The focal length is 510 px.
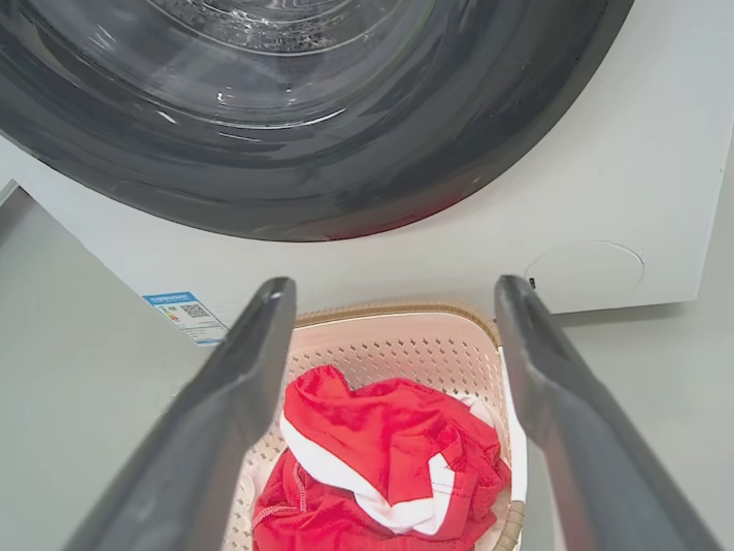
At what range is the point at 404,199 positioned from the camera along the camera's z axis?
39.4 centimetres

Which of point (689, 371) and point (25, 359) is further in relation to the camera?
point (25, 359)

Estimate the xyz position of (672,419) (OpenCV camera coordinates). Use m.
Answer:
(0.285, 0.135, 0.449)

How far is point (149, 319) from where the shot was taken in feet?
2.804

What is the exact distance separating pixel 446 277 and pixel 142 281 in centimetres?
33.6

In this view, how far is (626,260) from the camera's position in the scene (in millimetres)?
465

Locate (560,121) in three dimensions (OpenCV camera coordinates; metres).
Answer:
(0.144, -0.116, 0.370)

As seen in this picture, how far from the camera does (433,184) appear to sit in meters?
0.380

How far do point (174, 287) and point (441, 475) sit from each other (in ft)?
1.186

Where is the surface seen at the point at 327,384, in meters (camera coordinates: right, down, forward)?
(-0.036, 0.101, 0.477)

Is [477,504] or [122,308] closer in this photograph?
[477,504]

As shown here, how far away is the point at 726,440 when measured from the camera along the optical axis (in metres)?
0.419

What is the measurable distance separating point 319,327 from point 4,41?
32.1cm

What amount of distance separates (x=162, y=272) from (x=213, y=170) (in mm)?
195

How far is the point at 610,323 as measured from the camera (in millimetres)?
538

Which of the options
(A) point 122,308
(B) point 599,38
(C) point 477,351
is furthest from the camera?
(A) point 122,308

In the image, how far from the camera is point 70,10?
0.383m

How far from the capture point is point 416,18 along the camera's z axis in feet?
1.109

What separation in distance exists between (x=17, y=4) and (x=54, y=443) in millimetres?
590

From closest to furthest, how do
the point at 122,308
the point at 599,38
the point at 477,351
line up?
the point at 599,38 < the point at 477,351 < the point at 122,308

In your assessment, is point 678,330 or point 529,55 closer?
point 529,55

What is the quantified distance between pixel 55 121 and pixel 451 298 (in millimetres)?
374

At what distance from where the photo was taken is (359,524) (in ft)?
1.396
